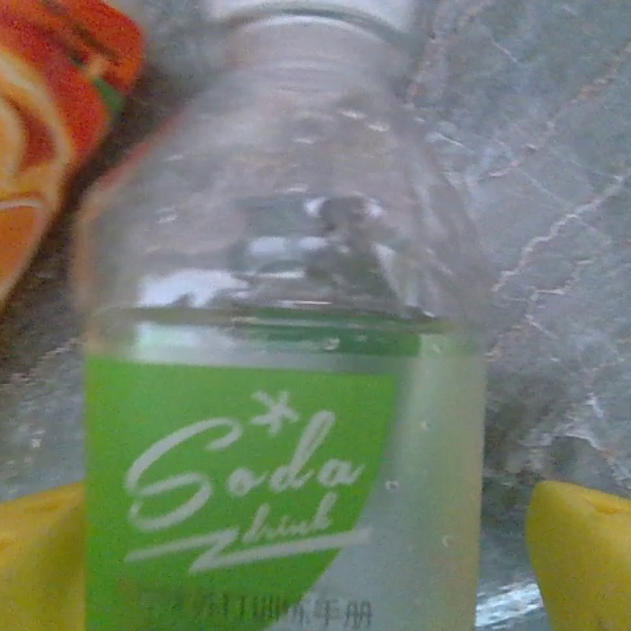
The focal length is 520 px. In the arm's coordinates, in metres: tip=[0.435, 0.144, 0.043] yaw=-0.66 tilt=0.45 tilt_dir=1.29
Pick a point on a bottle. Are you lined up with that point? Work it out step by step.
Bottle: at (280, 268)
Spot straight below the gripper: (326, 504)
Gap right in the picture ≈ -0.002 m
Gap up in the picture ≈ 0.042 m
Picture right, in the arm's axes = (cos(yaw), sin(yaw)) = (cos(-0.66), sin(-0.66)) = (0.790, -0.613)
Picture up, in the arm's axes = (-sin(yaw), cos(yaw)) = (0.613, 0.790)
Move = gap right · picture right + gap up · picture up = -0.002 · (0.790, -0.613) + 0.042 · (0.613, 0.790) = (0.024, 0.034) m
Target = tip + move = (0.435, 0.144) + (0.024, 0.034) = (0.459, 0.178) m
Length of the move = √(0.024² + 0.034²) = 0.042 m
Lined up (within 0.02 m)? 0.042 ≥ 0.02, so no
